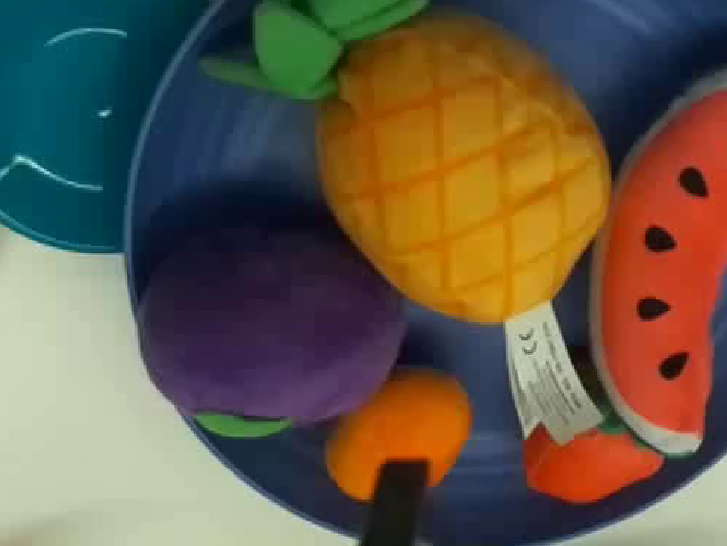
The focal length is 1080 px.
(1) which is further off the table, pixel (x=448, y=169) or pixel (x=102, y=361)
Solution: Pixel (x=448, y=169).
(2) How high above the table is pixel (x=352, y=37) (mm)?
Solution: Around 59mm.
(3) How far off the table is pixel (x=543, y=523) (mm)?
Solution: Around 29mm.
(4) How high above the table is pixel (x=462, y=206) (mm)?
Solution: Around 83mm.
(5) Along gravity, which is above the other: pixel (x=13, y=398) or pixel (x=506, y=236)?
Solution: Pixel (x=506, y=236).
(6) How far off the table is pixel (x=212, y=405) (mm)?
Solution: Around 69mm.
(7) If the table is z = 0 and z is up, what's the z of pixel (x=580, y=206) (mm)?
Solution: Around 70mm.
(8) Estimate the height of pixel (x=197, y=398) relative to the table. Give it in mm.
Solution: Around 69mm.
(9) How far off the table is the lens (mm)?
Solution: Around 370mm.
